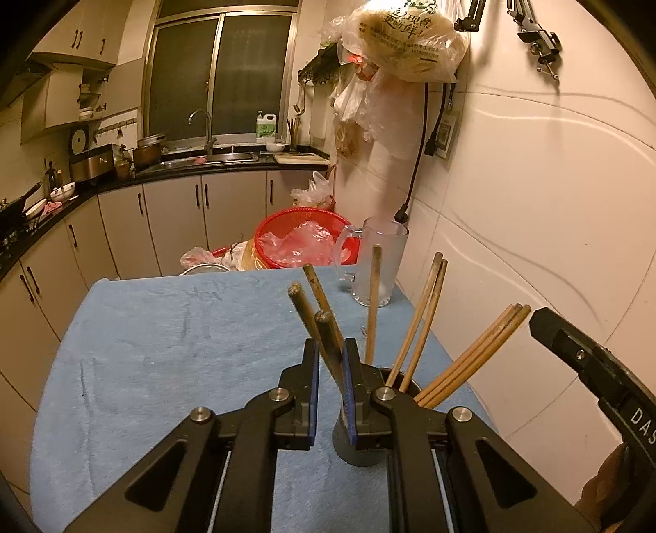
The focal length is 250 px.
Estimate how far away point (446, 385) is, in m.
0.182
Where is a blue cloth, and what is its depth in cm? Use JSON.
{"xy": [149, 350], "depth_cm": 30.8}
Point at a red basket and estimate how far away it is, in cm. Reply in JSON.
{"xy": [281, 222], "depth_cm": 85.2}
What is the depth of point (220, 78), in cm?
126.9
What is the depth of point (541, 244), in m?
0.285
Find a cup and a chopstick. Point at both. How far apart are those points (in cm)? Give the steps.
Cup: pixel (383, 232), depth ≈ 42.1 cm
Chopstick: pixel (429, 285), depth ≈ 21.7 cm
Offset across the image ≈ 8.9 cm
Depth offset = 42.1 − 21.7 = 20.4 cm
Distance = √(offset across the image² + depth offset²) = √(8.9² + 20.4²) = 22.3 cm
